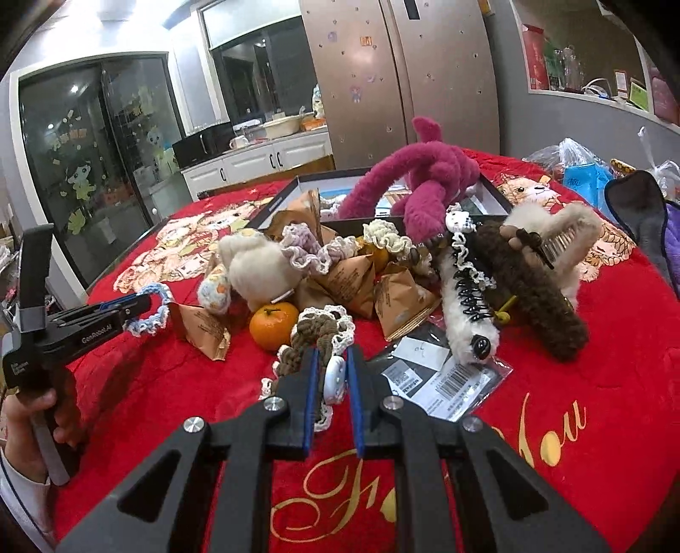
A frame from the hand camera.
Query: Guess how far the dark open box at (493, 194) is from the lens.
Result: 27.9 cm.
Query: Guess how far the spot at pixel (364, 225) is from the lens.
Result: 22.6 cm.
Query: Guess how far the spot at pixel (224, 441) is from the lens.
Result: 6.0 cm.
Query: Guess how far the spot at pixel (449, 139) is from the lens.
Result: 105.9 cm.
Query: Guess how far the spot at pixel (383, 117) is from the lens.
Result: 106.9 cm.
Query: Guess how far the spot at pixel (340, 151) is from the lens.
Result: 122.5 cm.
